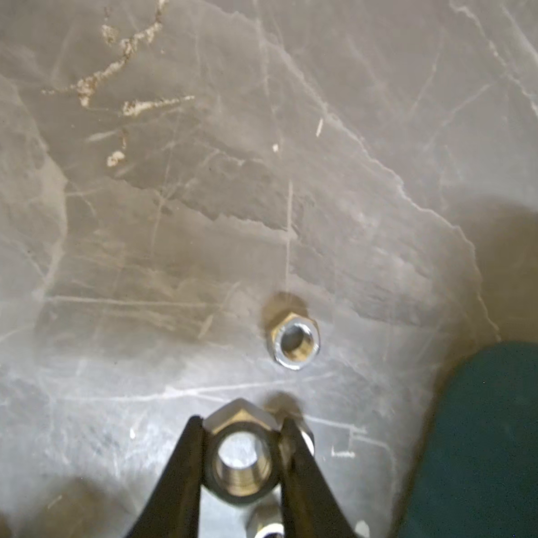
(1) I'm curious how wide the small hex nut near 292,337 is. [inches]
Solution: I'd say 0.9 in.
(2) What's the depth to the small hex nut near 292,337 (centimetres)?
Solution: Estimated at 13.9 cm.
